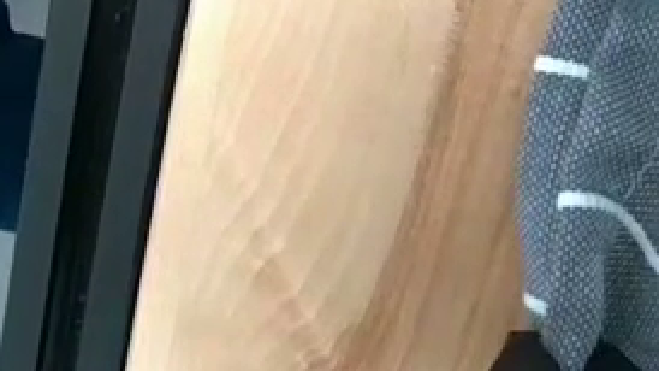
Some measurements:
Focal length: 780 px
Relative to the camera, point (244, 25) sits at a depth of 10 cm.
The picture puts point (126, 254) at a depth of 11 cm.
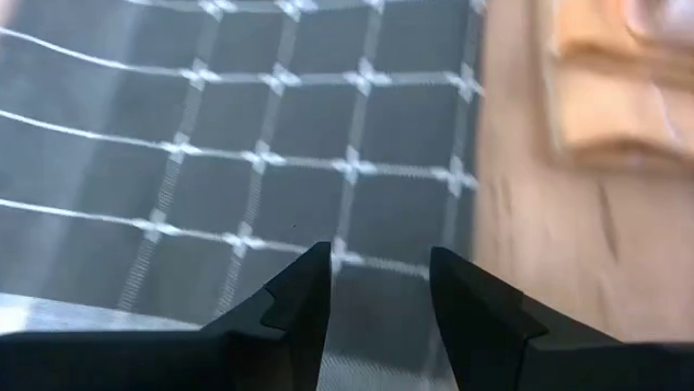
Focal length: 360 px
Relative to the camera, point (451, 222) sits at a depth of 12 cm.
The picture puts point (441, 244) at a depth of 12 cm.
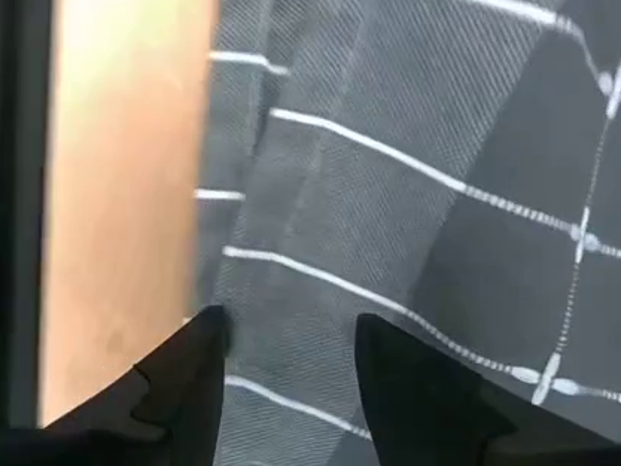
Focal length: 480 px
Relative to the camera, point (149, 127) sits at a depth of 11 cm.
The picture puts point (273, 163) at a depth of 11 cm.
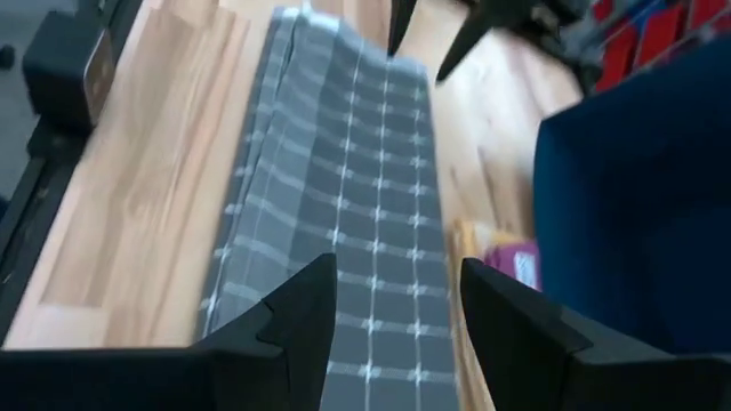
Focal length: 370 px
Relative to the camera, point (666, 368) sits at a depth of 4 cm.
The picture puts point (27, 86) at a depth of 19 cm.
